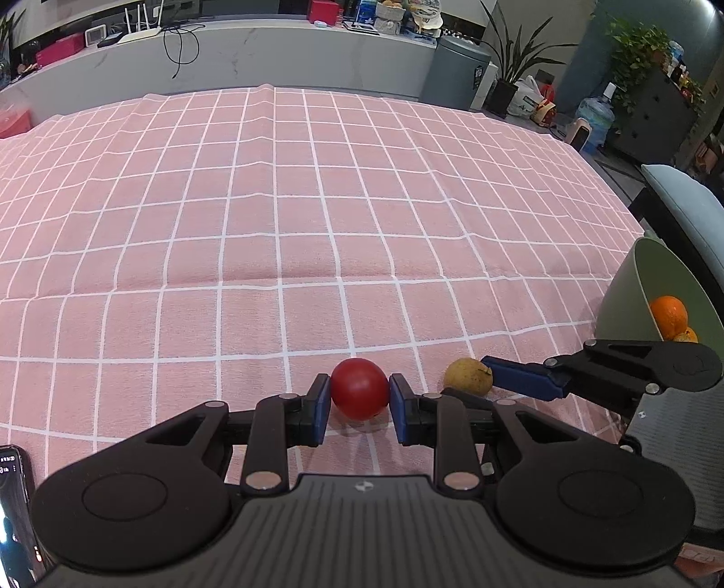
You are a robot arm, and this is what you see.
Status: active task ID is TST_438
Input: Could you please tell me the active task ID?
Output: The active task ID is TST_438.
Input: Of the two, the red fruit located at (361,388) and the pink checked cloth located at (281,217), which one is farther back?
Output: the pink checked cloth
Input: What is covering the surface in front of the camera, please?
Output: It is covered by a pink cloth with a grid of white lines.
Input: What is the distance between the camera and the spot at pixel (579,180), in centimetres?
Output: 44.0 cm
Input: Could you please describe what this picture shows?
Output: A black gripper holds a small round red object between its fingertips above a pink cloth with white lines, with another gripper holding a small brownish object beside it and a green bowl at the right.
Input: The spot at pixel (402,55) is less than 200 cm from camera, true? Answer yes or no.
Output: yes
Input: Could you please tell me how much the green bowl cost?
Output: I'm sorry, but the photo can't tell me what the bowl cost.
